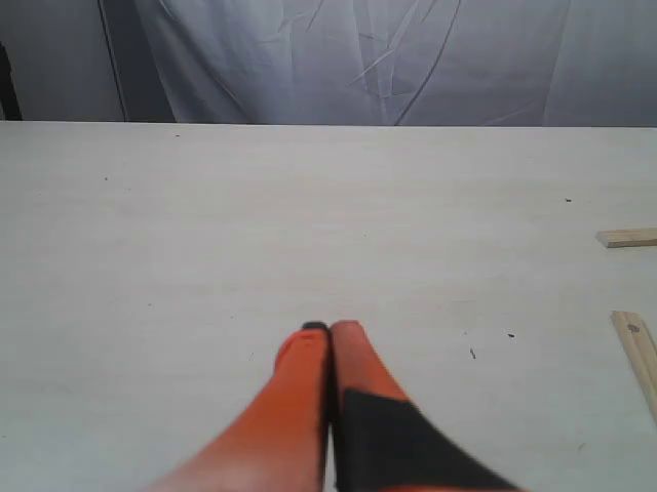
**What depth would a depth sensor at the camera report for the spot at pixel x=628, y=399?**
32.0 cm

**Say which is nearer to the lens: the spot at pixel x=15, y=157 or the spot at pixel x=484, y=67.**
The spot at pixel x=15, y=157

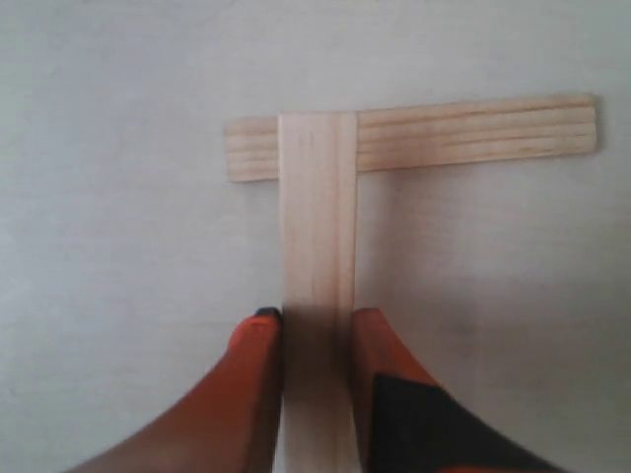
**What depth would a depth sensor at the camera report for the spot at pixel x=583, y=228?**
15.4 cm

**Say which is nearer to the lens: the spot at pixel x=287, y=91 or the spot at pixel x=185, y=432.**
The spot at pixel x=185, y=432

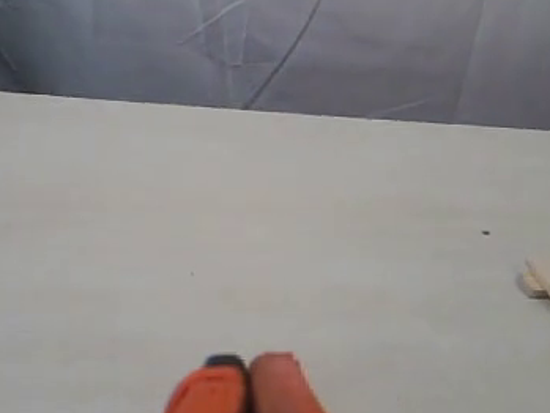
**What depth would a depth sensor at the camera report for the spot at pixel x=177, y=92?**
83.4 cm

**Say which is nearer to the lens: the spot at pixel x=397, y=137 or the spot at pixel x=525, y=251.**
The spot at pixel x=525, y=251

